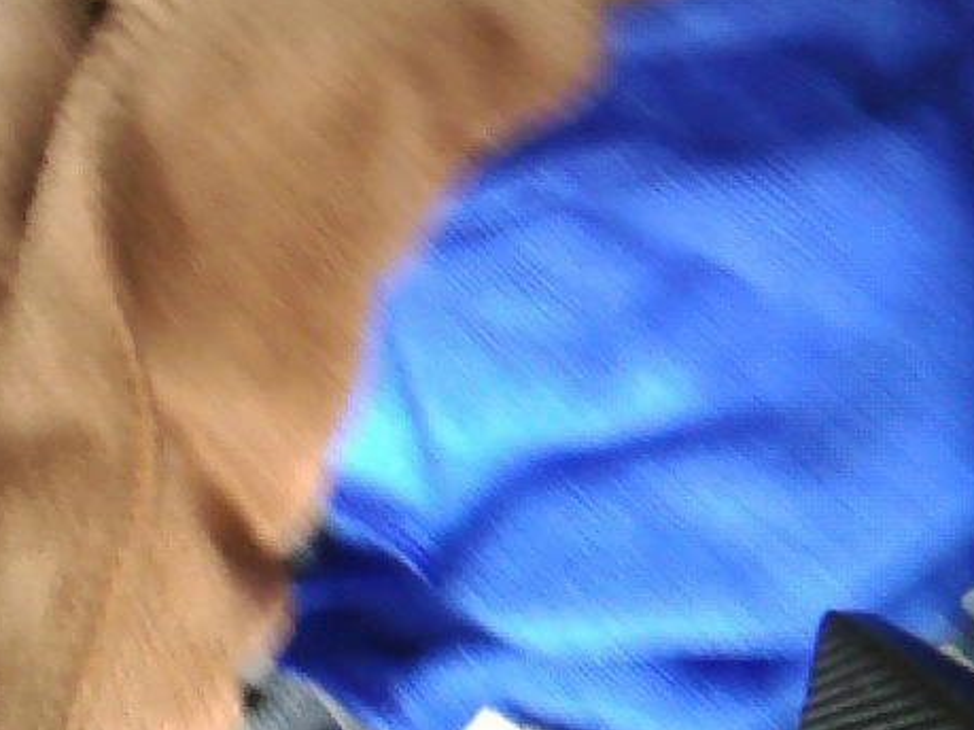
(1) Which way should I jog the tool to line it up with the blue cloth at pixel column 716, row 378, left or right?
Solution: right
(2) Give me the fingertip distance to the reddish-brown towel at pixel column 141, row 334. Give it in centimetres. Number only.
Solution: 6.0
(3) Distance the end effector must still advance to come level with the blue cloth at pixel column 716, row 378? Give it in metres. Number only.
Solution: 0.063
